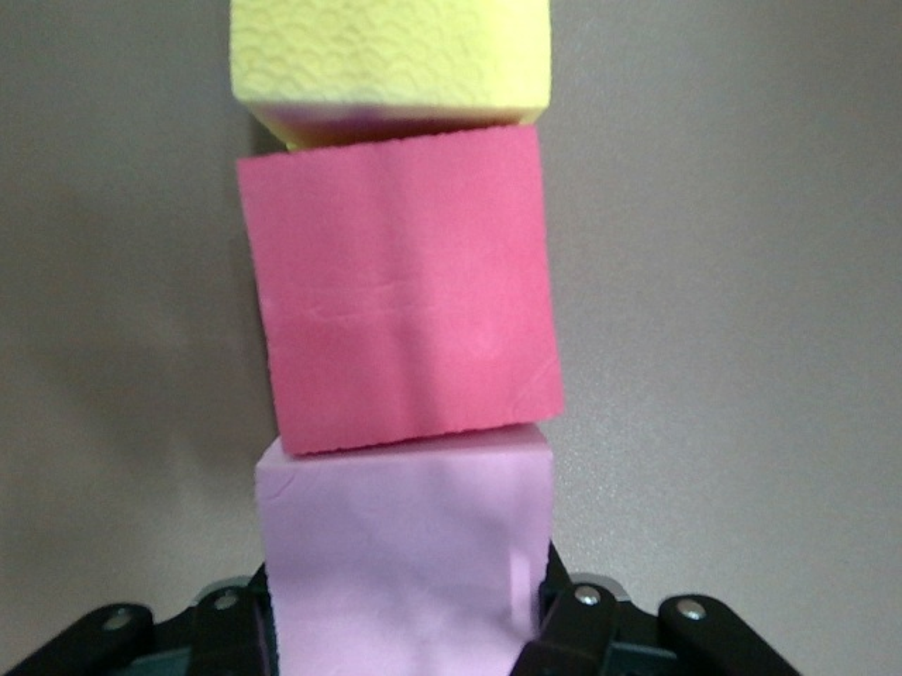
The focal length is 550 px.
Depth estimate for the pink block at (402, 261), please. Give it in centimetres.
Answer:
10.7 centimetres.
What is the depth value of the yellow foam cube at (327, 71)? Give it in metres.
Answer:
0.108 metres.
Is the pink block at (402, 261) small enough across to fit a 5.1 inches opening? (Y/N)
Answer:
Y.
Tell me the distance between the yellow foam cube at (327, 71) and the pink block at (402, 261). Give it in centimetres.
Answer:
4.1 centimetres.
